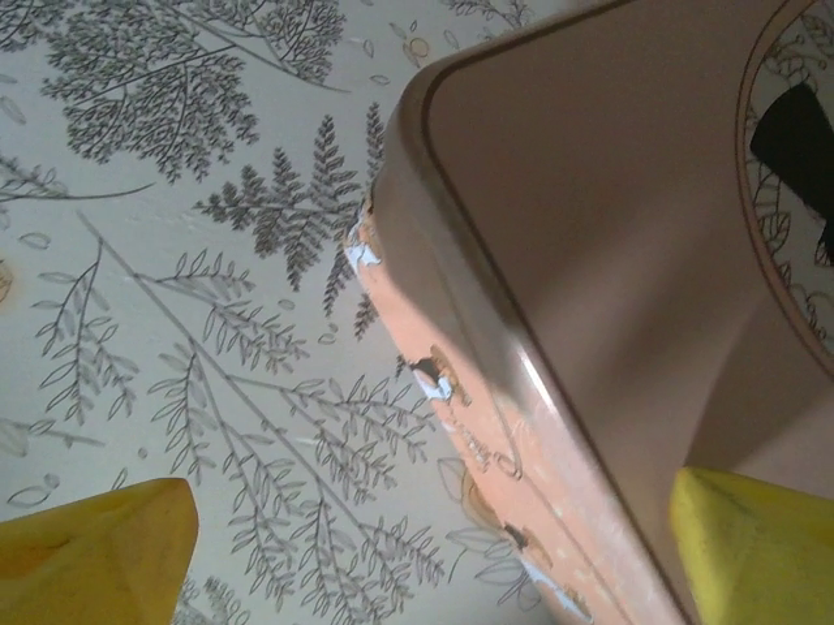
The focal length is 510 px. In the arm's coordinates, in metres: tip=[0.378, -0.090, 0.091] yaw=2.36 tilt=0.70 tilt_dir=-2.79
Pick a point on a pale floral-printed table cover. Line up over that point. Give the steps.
Pale floral-printed table cover: pixel (192, 335)
Spot straight below the gripper: (352, 458)
Error right in the picture ≈ -0.050 m
Error up in the picture ≈ 0.039 m
Picture right, in the arm's axes = (cos(yaw), sin(yaw)) = (cos(2.36), sin(2.36)) = (-0.710, 0.704)
Picture up, in the arm's axes = (-sin(yaw), cos(yaw)) = (-0.704, -0.710)
Move = error right * picture right + error up * picture up = -0.050 * (-0.710, 0.704) + 0.039 * (-0.704, -0.710) = (0.008, -0.063) m
New position = tip + move = (0.378, -0.090) + (0.008, -0.063) = (0.386, -0.153) m
Distance to move = sqrt(0.008^2 + (-0.063)^2) = 0.064 m
Already lined up (within 0.02 m)? 0.064 >= 0.02, so no
